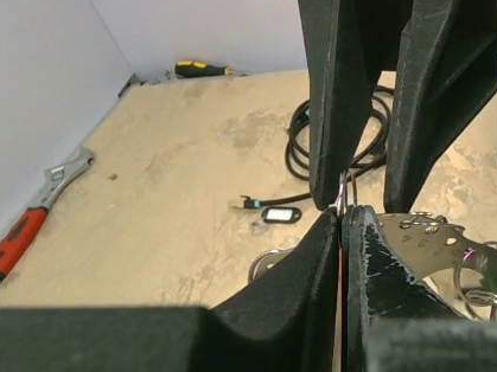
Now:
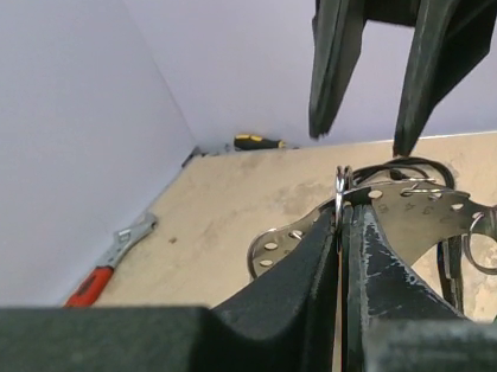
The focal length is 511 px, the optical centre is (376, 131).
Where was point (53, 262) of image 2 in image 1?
out of view
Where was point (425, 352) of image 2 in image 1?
on the gripper
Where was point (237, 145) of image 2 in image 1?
[179, 72]
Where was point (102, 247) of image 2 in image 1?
[33, 186]
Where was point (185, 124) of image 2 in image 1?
[119, 50]
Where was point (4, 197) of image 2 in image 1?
out of view
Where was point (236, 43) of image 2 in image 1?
out of view
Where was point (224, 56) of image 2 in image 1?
out of view
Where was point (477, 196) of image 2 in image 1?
hidden
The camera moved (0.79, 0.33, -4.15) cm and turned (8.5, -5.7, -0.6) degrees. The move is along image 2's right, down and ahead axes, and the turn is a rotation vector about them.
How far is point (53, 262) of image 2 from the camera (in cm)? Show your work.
Same point in image 1: out of view, so can't triangulate
Estimated depth ~ 75.3 cm
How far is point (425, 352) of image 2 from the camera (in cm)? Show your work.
Same point in image 1: it moves with the camera, so can't triangulate
Estimated depth ~ 3.3 cm
